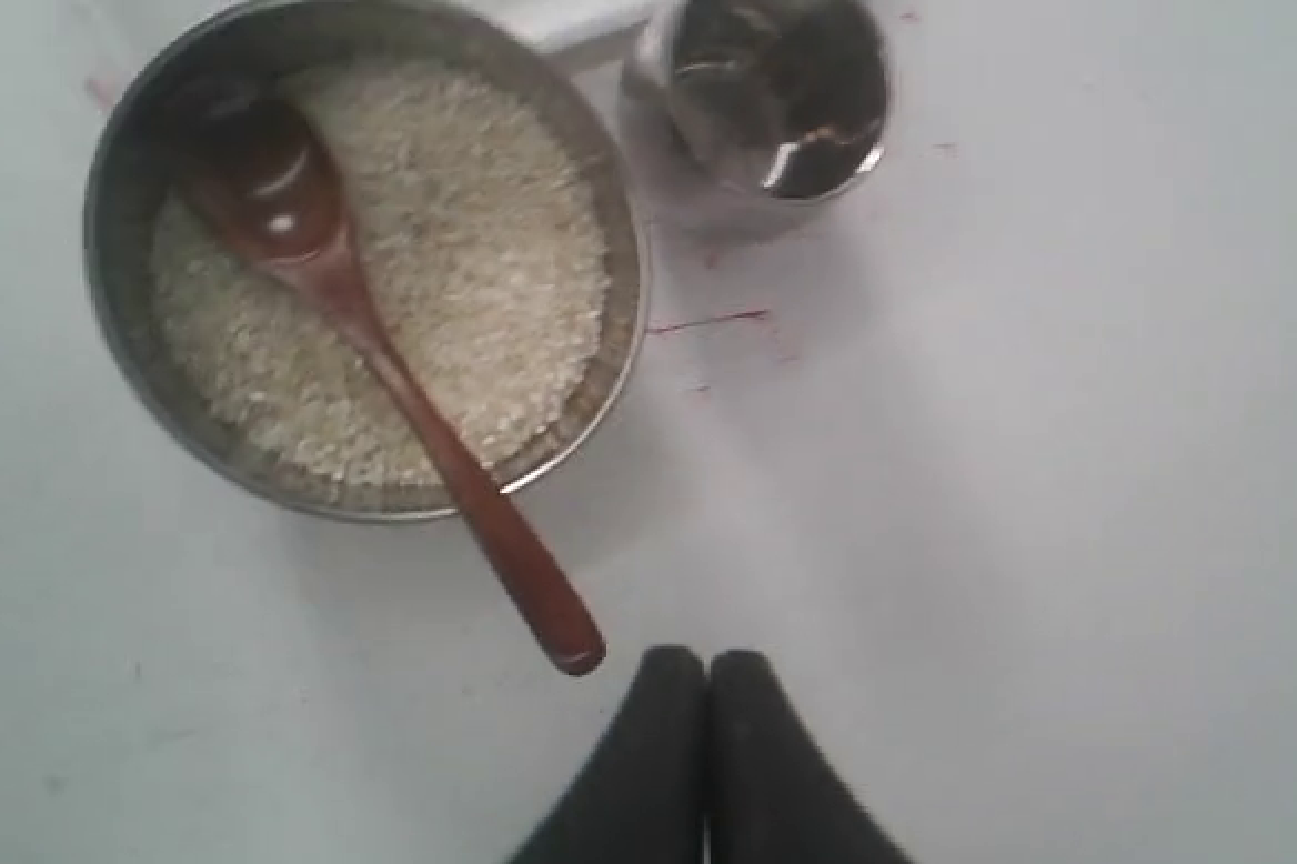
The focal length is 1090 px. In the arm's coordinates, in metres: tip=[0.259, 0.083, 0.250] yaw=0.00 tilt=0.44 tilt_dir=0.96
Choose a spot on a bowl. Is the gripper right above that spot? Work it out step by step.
Bowl: at (263, 38)
Where the gripper would land: (522, 597)
Gap right in the image ≈ -0.065 m
Gap up in the image ≈ 0.141 m
Image right, in the arm's axes = (cos(yaw), sin(yaw)) = (cos(0.00), sin(0.00)) = (1.000, 0.000)
Image up, in the arm's axes = (-sin(yaw), cos(yaw)) = (0.000, 1.000)
Move = gap right × image right + gap up × image up = -0.065 × (1.000, 0.000) + 0.141 × (0.000, 1.000) = (-0.065, 0.141) m
Target = tip + move = (0.259, 0.083) + (-0.065, 0.141) = (0.194, 0.224) m
Distance to move = √((-0.065)² + 0.141²) = 0.155 m
Lined up (within 0.02 m)? 0.155 ≥ 0.02, so no
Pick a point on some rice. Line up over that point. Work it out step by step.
Rice: at (476, 220)
Where the gripper would land: (522, 597)
Gap right in the image ≈ -0.011 m
Gap up in the image ≈ 0.104 m
Image right, in the arm's axes = (cos(yaw), sin(yaw)) = (cos(0.00), sin(0.00)) = (1.000, 0.000)
Image up, in the arm's axes = (-sin(yaw), cos(yaw)) = (0.000, 1.000)
Move = gap right × image right + gap up × image up = -0.011 × (1.000, 0.000) + 0.104 × (0.000, 1.000) = (-0.011, 0.104) m
Target = tip + move = (0.259, 0.083) + (-0.011, 0.104) = (0.248, 0.187) m
Distance to move = √((-0.011)² + 0.104²) = 0.105 m
Lined up before moving (within 0.02 m)? 0.105 ≥ 0.02, so no
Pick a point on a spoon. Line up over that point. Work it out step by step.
Spoon: at (258, 176)
Where the gripper would land: (522, 597)
Gap right in the image ≈ -0.067 m
Gap up in the image ≈ 0.109 m
Image right, in the arm's axes = (cos(yaw), sin(yaw)) = (cos(0.00), sin(0.00)) = (1.000, 0.000)
Image up, in the arm's axes = (-sin(yaw), cos(yaw)) = (0.000, 1.000)
Move = gap right × image right + gap up × image up = -0.067 × (1.000, 0.000) + 0.109 × (0.000, 1.000) = (-0.067, 0.109) m
Target = tip + move = (0.259, 0.083) + (-0.067, 0.109) = (0.192, 0.192) m
Distance to move = √((-0.067)² + 0.109²) = 0.128 m
Lined up before moving (within 0.02 m)? 0.128 ≥ 0.02, so no
